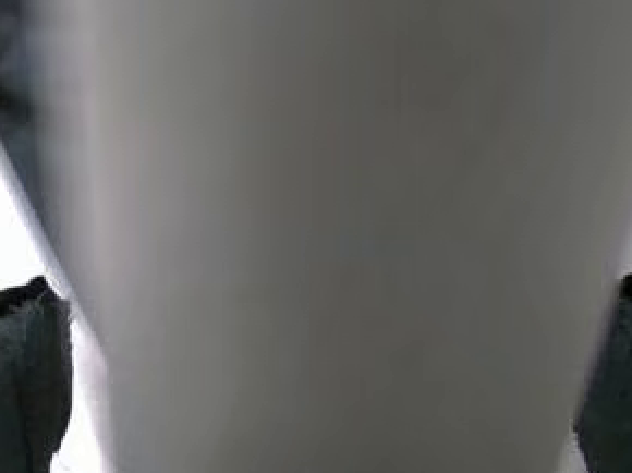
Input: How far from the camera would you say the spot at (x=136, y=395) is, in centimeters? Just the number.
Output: 7.6
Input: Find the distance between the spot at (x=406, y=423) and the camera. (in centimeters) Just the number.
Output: 7.1
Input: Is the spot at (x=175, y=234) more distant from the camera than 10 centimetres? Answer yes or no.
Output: no
